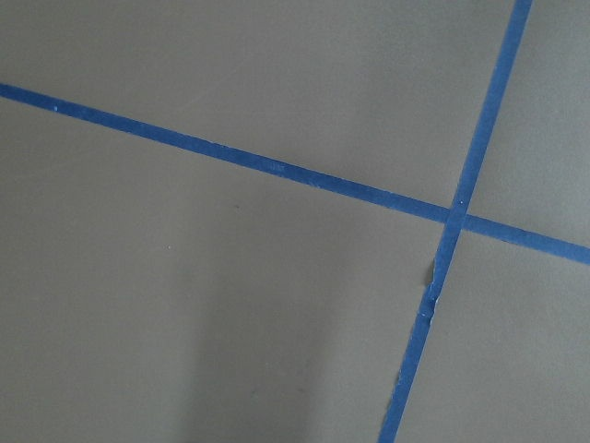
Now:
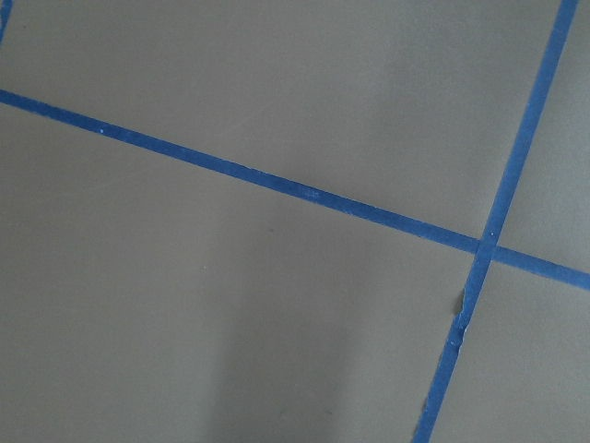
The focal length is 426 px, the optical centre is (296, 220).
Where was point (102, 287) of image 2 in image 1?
[64, 272]
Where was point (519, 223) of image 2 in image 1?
[488, 191]
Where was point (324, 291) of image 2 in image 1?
[293, 267]
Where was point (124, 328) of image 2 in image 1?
[89, 313]
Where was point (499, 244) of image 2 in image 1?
[468, 212]
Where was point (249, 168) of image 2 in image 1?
[211, 142]
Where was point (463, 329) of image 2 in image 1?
[434, 301]
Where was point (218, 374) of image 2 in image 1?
[188, 356]
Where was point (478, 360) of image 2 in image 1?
[450, 331]
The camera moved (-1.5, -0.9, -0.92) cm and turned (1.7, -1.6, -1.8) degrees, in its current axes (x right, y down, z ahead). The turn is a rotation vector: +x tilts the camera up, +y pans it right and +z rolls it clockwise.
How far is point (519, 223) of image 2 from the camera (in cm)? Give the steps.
In image 1: (488, 191)
Lens distortion: small
With the camera's turn undone = (488, 191) rotated by (-1.7, 1.6, 1.8) degrees = (503, 210)
Disparity in x = 503 - 519 = -16 px
Pixels from centre = 503 - 296 = 207 px
Depth = (focal length · move right - pixels from centre · move ahead) / disparity = (426 · (-1.5) - 207 · (-0.92)) / (-16) = (-639 - (-190.44)) / (-16) = -448.56 / (-16) = 28.0 cm
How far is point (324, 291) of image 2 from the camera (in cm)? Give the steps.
In image 1: (293, 267)
Lens distortion: small
With the camera's turn undone = (293, 267) rotated by (-1.7, 1.6, 1.8) degrees = (303, 280)
Disparity in x = 303 - 324 = -21 px
Pixels from centre = 303 - 296 = 7 px
Depth = (focal length · move right - pixels from centre · move ahead) / disparity = (426 · (-1.5) - 7 · (-0.92)) / (-21) = (-639 - (-6.44)) / (-21) = -632.56 / (-21) = 30.1 cm
